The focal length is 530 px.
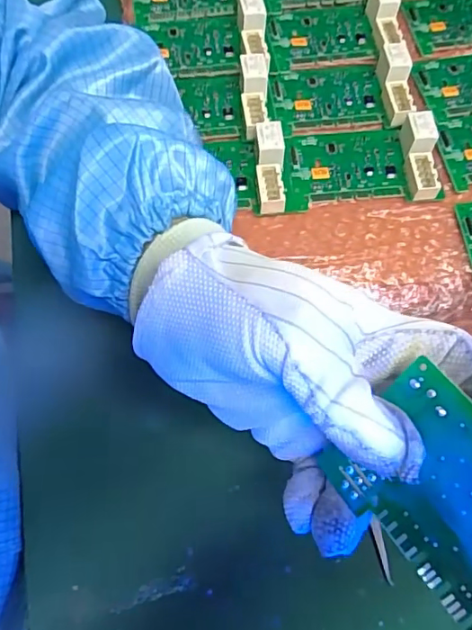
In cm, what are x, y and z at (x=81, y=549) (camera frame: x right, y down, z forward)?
(-8.2, 12.7, 28.9)

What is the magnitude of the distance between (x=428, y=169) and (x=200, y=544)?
10.57 inches

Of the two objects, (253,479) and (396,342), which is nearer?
(396,342)

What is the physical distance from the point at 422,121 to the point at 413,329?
19.2 centimetres

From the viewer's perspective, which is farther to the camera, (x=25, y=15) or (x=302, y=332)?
(x=25, y=15)

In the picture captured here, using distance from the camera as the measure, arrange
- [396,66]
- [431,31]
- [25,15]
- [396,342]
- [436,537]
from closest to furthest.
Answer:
[436,537]
[396,342]
[25,15]
[396,66]
[431,31]

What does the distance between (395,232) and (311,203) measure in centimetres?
5.7

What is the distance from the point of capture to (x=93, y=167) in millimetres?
232

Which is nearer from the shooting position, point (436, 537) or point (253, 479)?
point (436, 537)

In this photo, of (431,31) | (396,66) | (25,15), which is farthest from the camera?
(431,31)

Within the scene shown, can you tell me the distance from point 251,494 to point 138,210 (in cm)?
16.8

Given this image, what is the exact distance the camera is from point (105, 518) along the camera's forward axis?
295 millimetres

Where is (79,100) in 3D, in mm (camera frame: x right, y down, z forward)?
(-71, -98, 249)

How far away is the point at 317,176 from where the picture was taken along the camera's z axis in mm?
344

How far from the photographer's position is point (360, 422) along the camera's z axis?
17.4 cm

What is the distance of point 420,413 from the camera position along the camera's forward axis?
0.18 metres

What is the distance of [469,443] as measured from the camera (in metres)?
0.17

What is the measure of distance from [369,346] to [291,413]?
4.4cm

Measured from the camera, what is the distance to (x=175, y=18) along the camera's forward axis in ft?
1.28

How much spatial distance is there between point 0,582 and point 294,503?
6.90 inches

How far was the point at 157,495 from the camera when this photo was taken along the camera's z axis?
0.30 m

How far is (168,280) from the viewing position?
0.670ft

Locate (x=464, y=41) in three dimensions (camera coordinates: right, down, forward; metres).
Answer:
(0.173, -0.203, 0.385)
